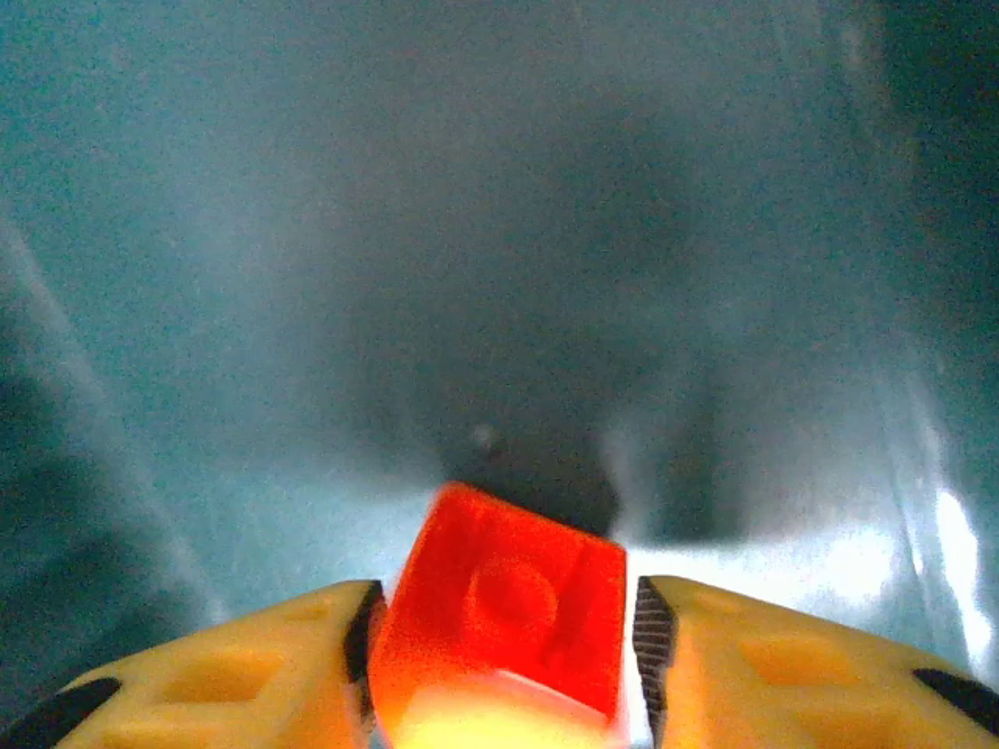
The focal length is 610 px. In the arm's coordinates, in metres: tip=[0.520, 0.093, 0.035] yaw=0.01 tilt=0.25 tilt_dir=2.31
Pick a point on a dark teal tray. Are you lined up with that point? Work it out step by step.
Dark teal tray: pixel (469, 233)
Spot straight below the gripper: (511, 606)
Gap right in the picture ≈ -0.008 m
Gap up in the picture ≈ 0.056 m
Picture right, in the arm's axes = (cos(yaw), sin(yaw)) = (cos(0.01), sin(0.01)) = (1.000, 0.010)
Picture up, in the arm's axes = (-sin(yaw), cos(yaw)) = (-0.010, 1.000)
Move = gap right × picture right + gap up × picture up = -0.008 × (1.000, 0.010) + 0.056 × (-0.010, 1.000) = (-0.009, 0.056) m
Target = tip + move = (0.520, 0.093) + (-0.009, 0.056) = (0.511, 0.149) m
Distance to move = √((-0.009)² + 0.056²) = 0.057 m
Lined up (within 0.02 m)? 0.057 ≥ 0.02, so no
